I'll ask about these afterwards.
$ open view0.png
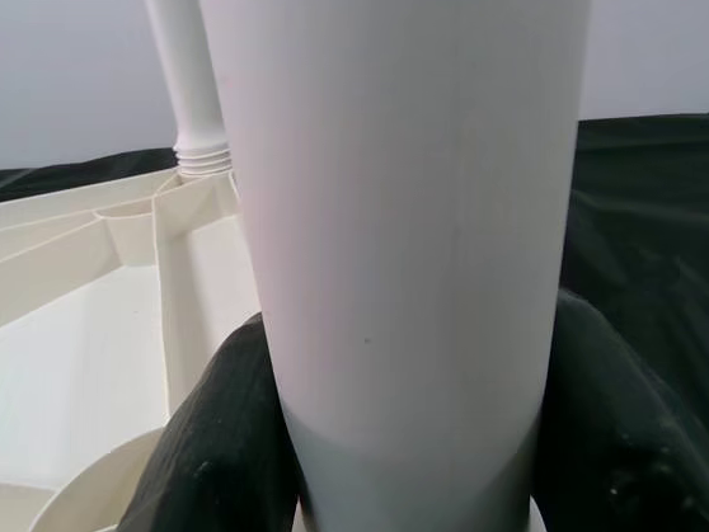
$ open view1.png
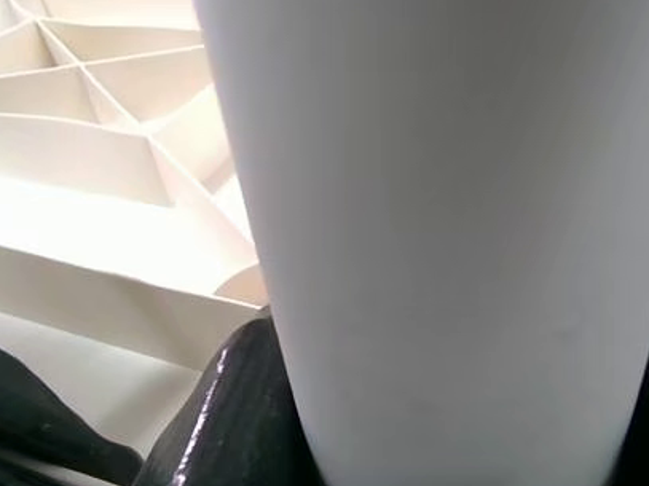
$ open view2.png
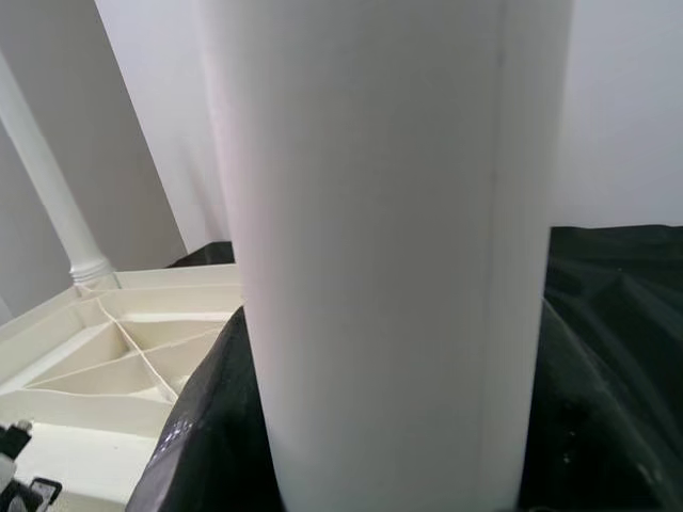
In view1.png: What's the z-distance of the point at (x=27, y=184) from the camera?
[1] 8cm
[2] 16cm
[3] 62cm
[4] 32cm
4
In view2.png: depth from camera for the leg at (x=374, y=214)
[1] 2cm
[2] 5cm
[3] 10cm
2
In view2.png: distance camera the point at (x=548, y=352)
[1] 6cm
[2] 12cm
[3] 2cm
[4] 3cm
1
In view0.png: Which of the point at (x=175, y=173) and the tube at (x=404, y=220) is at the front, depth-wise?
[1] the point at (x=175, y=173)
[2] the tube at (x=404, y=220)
2
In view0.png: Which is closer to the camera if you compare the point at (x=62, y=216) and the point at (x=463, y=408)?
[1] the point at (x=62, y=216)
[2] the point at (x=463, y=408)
2
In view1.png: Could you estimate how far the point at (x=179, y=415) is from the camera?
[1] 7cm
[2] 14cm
1
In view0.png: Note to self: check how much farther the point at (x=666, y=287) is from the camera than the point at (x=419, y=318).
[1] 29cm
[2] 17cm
1
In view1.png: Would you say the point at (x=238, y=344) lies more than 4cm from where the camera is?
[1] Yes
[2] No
1
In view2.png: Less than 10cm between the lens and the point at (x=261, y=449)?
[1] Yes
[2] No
1
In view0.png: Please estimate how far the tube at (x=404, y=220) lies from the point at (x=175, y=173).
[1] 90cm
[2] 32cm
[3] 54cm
2
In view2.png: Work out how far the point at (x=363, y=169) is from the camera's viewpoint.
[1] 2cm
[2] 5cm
2
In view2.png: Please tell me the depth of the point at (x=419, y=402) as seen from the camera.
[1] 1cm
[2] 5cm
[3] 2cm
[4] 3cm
2
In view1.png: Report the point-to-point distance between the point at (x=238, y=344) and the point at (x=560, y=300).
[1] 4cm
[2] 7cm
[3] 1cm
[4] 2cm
1
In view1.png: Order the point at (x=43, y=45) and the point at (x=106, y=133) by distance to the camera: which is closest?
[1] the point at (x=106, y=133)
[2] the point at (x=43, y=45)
1
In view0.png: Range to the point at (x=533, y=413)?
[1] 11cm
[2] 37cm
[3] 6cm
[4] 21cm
3
